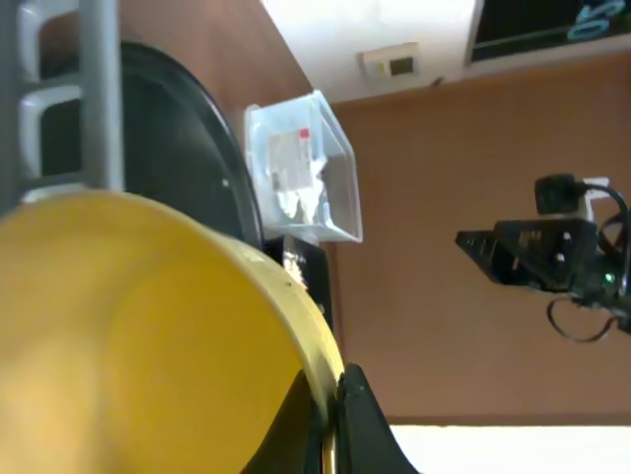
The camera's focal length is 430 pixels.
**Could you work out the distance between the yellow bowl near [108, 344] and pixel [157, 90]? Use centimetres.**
It's about 28.7 cm.

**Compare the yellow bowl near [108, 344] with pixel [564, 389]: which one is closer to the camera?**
It looks like the yellow bowl near [108, 344] is nearer.

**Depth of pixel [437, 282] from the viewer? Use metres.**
1.032 m.

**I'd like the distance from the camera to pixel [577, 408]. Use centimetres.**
Maybe 93.1 cm.

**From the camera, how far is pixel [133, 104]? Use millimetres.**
Estimated at 344 mm.

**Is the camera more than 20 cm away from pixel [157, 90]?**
Yes.

